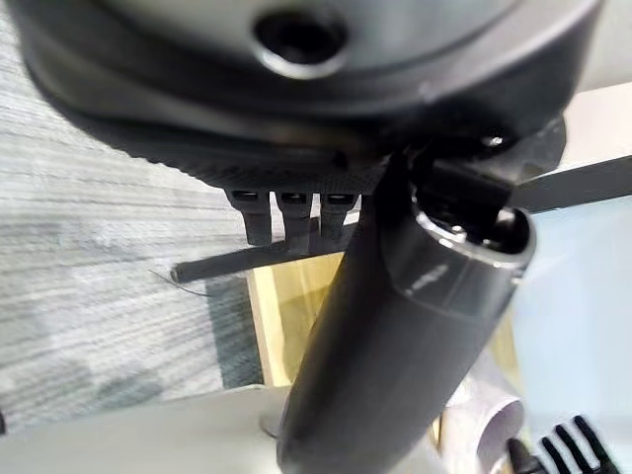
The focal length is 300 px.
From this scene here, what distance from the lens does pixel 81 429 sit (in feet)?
0.458

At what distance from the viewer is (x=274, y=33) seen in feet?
0.129

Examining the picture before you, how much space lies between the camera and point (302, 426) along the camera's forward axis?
0.077 metres

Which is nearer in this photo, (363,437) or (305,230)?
(363,437)

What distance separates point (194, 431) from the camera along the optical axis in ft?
0.383

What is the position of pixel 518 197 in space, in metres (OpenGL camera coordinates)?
(0.127, 0.034, -0.200)

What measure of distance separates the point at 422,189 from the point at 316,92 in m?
0.026

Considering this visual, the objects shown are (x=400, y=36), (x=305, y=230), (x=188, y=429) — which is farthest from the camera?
(x=305, y=230)

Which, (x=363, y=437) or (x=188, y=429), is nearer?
(x=363, y=437)

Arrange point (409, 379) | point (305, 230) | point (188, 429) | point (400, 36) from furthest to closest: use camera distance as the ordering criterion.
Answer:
point (305, 230) → point (188, 429) → point (409, 379) → point (400, 36)

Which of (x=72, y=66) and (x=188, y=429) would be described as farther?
(x=188, y=429)

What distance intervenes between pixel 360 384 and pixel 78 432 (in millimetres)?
151

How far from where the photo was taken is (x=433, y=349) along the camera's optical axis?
5.6 centimetres

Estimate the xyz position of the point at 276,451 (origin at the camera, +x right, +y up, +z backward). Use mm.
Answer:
(-17, -64, -94)

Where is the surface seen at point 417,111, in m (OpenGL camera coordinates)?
(0.014, 0.022, -0.047)

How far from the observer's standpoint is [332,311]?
0.221 feet

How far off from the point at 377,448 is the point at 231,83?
8.2 centimetres

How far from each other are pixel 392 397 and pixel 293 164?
0.174 feet

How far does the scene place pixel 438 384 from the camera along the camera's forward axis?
0.061m

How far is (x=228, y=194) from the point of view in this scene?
4.69 inches

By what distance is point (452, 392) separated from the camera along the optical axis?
0.067 metres

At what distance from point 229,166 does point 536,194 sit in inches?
8.07
